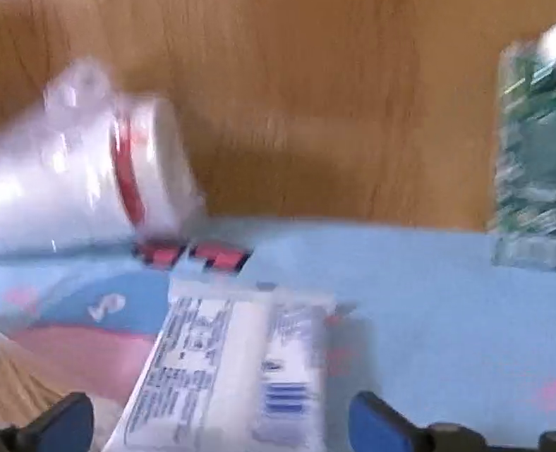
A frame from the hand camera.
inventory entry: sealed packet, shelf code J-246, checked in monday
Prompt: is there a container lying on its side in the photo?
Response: yes, a whitish container is lying on its side at the left.

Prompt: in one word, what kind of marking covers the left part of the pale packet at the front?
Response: text

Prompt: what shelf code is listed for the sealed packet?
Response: the sealed packet's shelf code is J-246.

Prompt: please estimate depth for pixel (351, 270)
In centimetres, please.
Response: Estimated at 24.6 cm.

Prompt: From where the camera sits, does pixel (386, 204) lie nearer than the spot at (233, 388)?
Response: no

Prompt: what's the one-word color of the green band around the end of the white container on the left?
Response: red

